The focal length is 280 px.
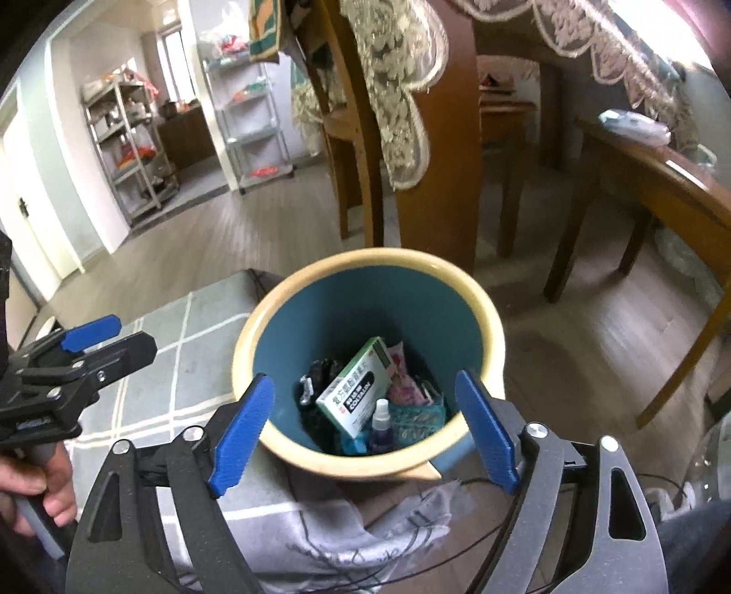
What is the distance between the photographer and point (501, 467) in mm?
67

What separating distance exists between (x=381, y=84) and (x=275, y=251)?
731mm

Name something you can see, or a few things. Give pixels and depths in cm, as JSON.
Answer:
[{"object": "spray bottle", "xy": [381, 421], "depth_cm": 31.9}, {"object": "green box", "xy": [361, 389], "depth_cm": 34.6}, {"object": "bin", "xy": [365, 261], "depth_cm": 34.3}]

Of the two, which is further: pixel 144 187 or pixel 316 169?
pixel 144 187

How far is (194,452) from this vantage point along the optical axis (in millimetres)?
62

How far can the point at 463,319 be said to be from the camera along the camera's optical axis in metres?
0.29

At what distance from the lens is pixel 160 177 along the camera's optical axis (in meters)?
2.00

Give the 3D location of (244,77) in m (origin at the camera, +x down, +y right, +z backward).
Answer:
(-1.277, -0.696, -1.105)

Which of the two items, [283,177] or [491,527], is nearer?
[491,527]

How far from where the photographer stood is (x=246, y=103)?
1.22 meters

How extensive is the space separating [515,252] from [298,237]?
706mm

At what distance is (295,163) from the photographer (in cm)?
153.3

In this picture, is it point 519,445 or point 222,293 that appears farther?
point 222,293

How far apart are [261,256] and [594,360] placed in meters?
0.99

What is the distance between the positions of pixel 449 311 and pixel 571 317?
429 mm

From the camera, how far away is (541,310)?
55.3cm

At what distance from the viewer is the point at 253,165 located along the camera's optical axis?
4.898ft

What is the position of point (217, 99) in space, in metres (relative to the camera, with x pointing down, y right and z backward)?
(-1.156, -0.851, -1.126)
